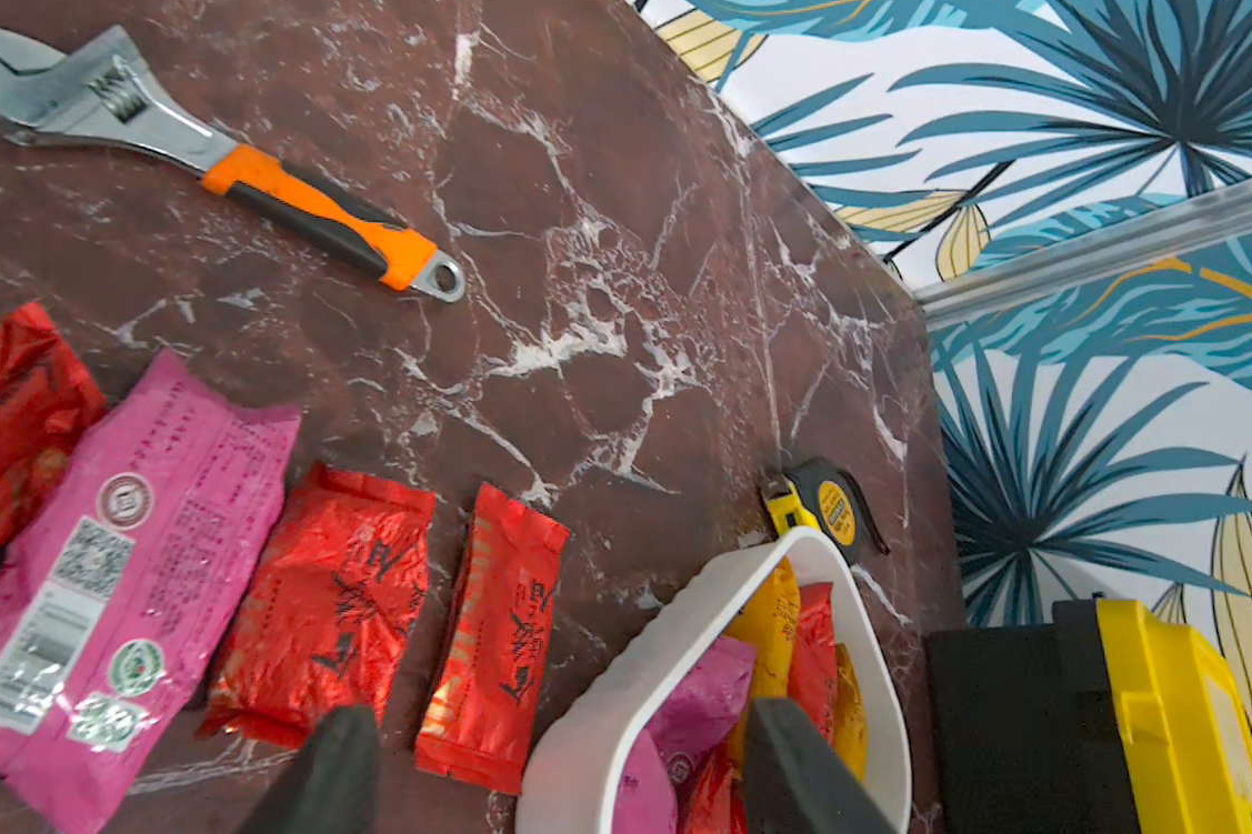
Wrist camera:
what is distance between the red foil tea bag at x=483, y=707 and the pink sachet at x=90, y=637
Report lengths in cm. Roughly is fine. 15
Out of the red foil tea bag at x=483, y=707 and the pink sachet at x=90, y=637, which one is the farther away? red foil tea bag
Does the pink sachet at x=90, y=637 stretch wider than 4 centimeters? Write 1 for yes and 0 for no. 1
